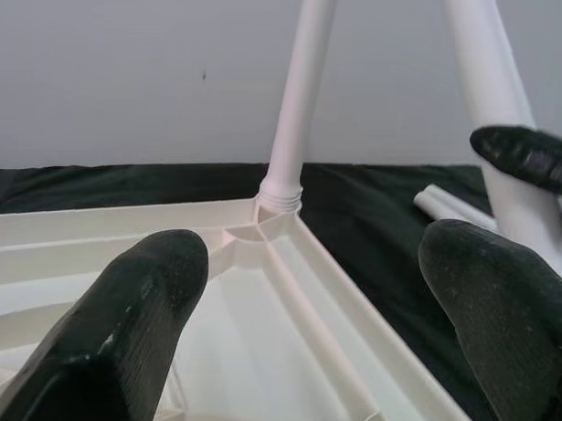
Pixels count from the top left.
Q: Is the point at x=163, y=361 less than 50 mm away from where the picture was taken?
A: No
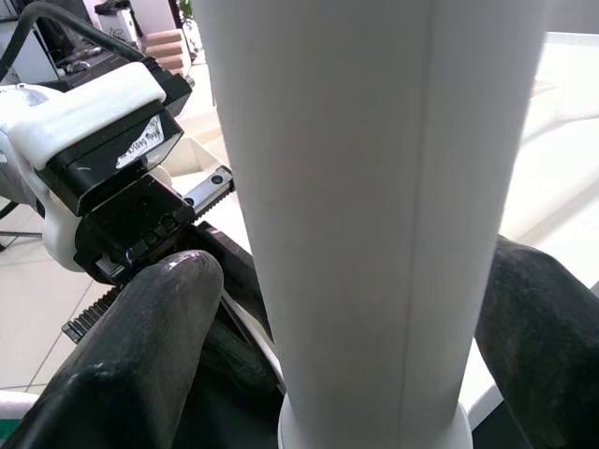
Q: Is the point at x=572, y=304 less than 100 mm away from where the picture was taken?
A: Yes
